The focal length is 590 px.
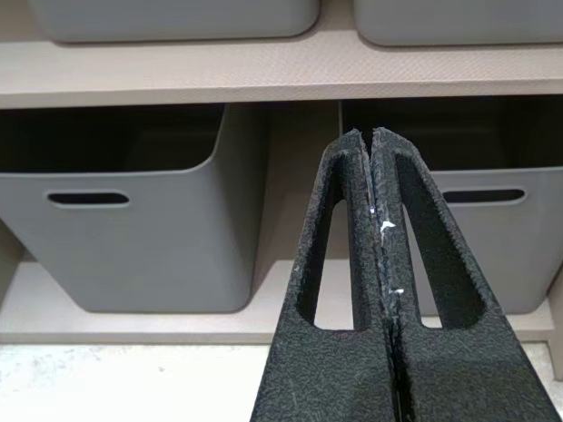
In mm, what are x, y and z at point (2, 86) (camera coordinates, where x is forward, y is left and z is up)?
(474, 220, 100)

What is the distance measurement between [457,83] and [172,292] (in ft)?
1.472

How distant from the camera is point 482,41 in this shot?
0.425 meters

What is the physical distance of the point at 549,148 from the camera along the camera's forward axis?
650 millimetres

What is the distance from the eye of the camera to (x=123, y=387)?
78.2 cm

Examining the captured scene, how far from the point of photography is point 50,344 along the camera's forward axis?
32.56 inches

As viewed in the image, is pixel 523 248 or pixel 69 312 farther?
pixel 69 312

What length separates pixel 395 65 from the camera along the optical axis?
1.436 feet

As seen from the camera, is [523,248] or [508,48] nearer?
[508,48]

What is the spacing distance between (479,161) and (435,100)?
116mm

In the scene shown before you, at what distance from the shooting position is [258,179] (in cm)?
81.5

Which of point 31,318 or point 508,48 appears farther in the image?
point 31,318

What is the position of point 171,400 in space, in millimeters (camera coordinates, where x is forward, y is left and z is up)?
(766, 136, -236)

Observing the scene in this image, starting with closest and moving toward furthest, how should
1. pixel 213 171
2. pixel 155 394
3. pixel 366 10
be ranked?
pixel 366 10, pixel 213 171, pixel 155 394

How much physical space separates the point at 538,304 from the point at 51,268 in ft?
1.925

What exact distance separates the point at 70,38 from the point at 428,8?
0.952 feet

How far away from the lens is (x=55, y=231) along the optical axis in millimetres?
636

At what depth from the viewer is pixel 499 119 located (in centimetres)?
82.6

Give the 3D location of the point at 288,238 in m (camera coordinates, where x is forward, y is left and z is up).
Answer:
(0.837, -0.012, -0.037)

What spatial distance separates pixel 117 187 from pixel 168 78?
149 mm

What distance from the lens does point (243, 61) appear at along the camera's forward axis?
1.505ft

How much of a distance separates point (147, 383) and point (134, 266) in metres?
0.185

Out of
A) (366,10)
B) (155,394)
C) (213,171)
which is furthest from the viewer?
(155,394)
